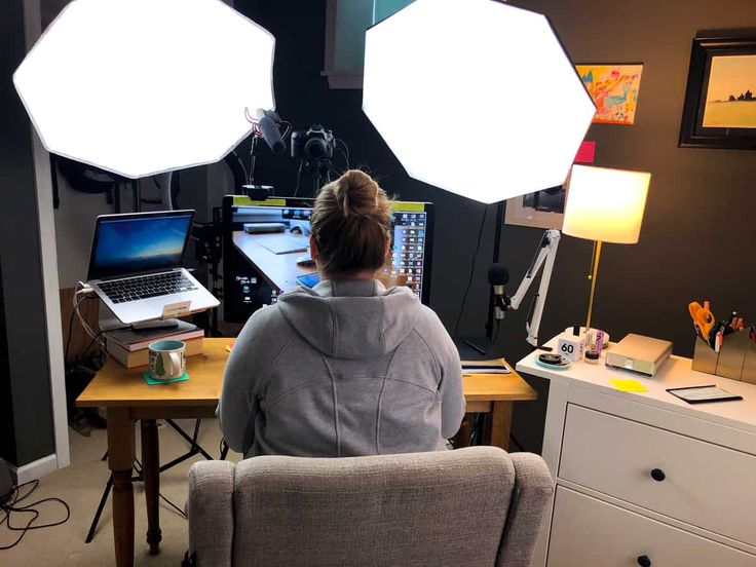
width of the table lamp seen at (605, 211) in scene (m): 0.21
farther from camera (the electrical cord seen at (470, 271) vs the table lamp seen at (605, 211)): electrical cord
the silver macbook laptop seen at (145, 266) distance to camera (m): 2.60
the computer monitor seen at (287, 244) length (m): 0.62
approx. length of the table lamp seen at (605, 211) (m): 0.45
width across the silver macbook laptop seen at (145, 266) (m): 0.35
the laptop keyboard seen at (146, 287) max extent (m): 0.26
